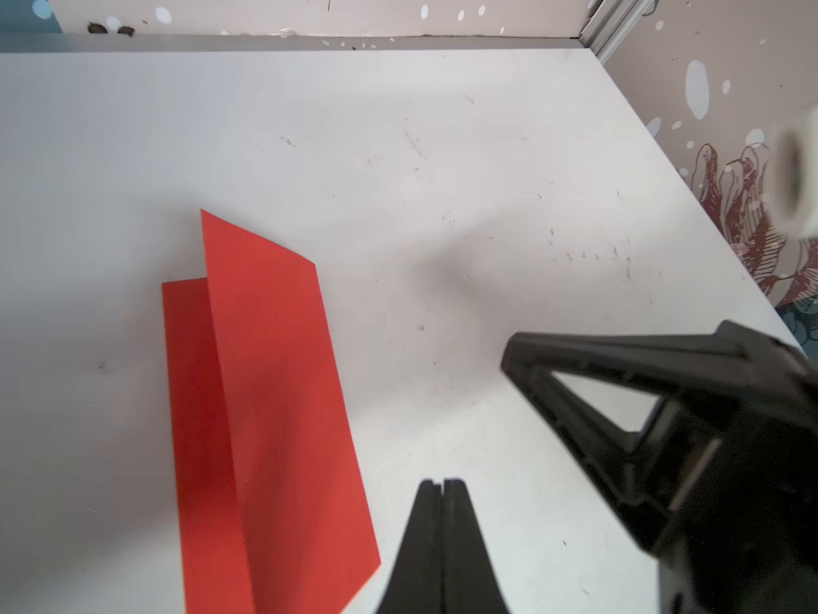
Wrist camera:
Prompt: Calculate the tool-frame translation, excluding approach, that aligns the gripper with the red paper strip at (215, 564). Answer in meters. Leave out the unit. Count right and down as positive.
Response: -0.093, 0.066

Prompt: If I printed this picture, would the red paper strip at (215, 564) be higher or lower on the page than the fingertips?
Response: lower

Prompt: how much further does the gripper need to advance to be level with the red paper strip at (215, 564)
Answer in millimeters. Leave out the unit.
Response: 18

